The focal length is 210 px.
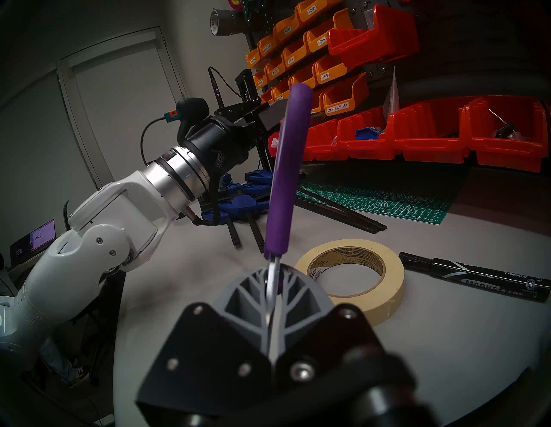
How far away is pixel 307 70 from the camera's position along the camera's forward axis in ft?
1.785

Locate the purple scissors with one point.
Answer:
(286, 166)

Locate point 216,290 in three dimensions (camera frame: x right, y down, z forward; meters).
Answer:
(-0.077, 0.109, 0.284)

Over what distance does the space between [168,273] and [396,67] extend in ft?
1.984

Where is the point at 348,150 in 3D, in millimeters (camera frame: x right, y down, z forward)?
(138, -110, 368)

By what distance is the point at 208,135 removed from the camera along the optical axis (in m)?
0.272

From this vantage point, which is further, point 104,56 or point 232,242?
point 104,56

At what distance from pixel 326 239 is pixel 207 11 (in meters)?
1.616

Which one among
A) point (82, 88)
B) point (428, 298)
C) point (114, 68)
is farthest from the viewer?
point (114, 68)

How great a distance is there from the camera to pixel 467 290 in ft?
0.541

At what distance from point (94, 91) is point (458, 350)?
260.0 cm

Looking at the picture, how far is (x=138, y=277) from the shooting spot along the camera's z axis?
1.242 feet

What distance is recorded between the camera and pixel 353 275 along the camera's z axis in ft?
0.773

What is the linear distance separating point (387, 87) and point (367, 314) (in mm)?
473

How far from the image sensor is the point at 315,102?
1.890 feet

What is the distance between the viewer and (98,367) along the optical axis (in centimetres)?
107.8

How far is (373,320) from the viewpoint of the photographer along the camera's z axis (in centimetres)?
16.9

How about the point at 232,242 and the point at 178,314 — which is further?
the point at 232,242
